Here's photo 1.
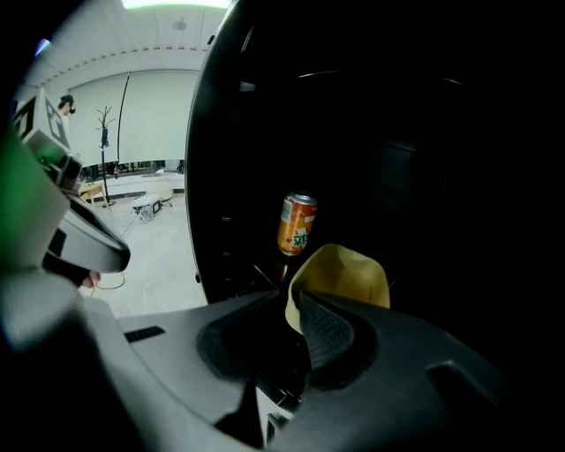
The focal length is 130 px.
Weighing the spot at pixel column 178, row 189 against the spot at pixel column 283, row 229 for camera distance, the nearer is the spot at pixel column 283, row 229.
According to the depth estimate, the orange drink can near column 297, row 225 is 0.22 meters from the camera.
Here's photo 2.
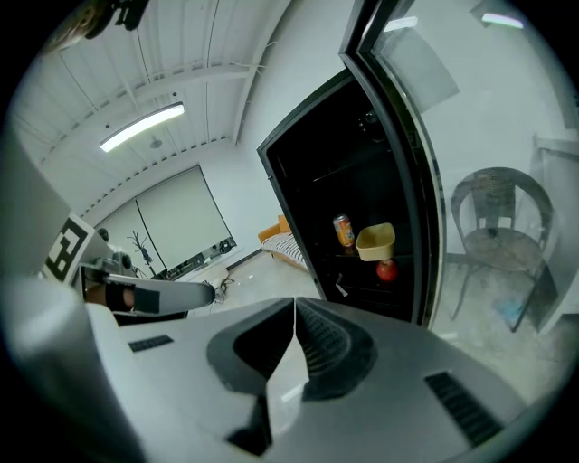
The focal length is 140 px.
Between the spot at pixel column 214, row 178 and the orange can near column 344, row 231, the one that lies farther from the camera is the spot at pixel column 214, row 178.
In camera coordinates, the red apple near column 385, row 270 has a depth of 0.39 meters.
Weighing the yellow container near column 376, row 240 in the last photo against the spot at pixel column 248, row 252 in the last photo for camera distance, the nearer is the yellow container near column 376, row 240 in the last photo.
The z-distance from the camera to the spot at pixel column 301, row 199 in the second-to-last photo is 0.21 meters.
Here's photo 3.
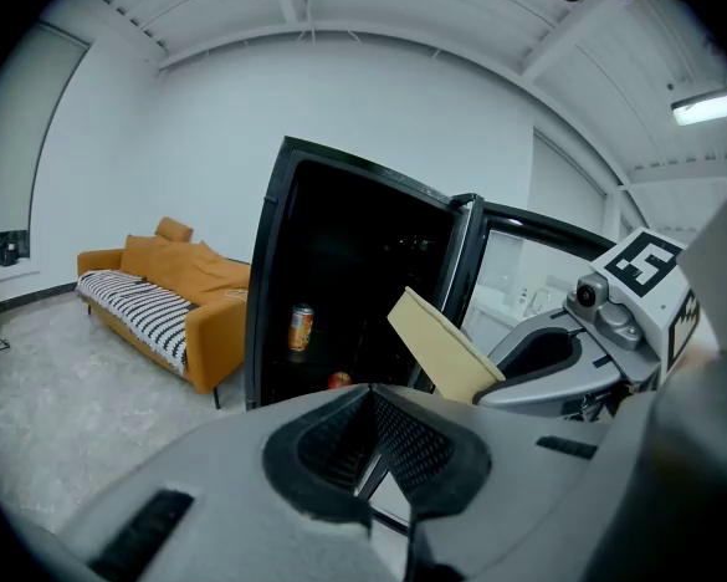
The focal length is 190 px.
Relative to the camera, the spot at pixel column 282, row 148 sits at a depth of 0.23 meters.
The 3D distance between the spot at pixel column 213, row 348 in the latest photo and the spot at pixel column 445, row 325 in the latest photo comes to 0.91 meters.
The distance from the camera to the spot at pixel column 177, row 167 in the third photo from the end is 2.01 meters.
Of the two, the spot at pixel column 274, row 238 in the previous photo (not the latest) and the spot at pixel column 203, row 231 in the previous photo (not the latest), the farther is the spot at pixel column 203, row 231 in the previous photo (not the latest).
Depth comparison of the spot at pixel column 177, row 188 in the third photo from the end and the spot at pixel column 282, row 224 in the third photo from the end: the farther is the spot at pixel column 177, row 188 in the third photo from the end.
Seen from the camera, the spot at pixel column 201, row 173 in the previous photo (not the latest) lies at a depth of 2.58 meters.
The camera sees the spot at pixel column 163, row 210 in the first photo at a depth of 1.42 meters.
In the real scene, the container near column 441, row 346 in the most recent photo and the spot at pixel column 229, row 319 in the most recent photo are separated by 0.93 meters, point to point.
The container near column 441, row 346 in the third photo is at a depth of 0.15 meters.
